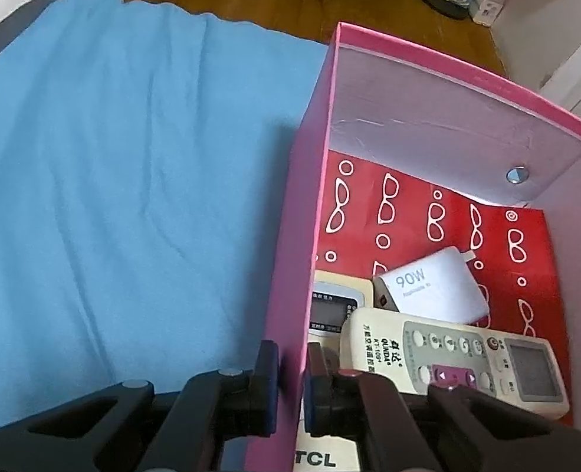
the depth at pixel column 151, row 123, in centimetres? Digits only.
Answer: 29.7
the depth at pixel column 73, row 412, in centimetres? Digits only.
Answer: 7.5
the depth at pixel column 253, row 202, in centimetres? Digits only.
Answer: 28.8
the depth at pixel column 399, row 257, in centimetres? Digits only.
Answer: 27.3
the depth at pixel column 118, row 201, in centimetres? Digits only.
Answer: 26.2
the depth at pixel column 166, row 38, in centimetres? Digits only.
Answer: 34.5
